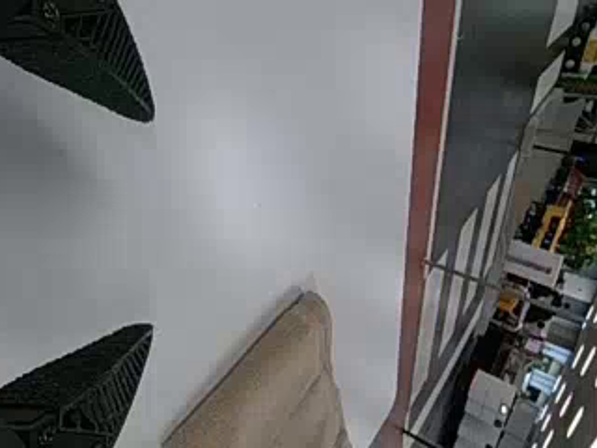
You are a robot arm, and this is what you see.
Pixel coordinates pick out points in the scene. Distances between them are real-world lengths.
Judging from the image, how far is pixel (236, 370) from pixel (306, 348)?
7 cm
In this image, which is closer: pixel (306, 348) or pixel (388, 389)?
pixel (306, 348)
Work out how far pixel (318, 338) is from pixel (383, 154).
22 cm
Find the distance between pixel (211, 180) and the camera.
27 cm
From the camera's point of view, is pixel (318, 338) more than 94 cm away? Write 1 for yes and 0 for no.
0
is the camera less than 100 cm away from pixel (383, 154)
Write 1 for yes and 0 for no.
1
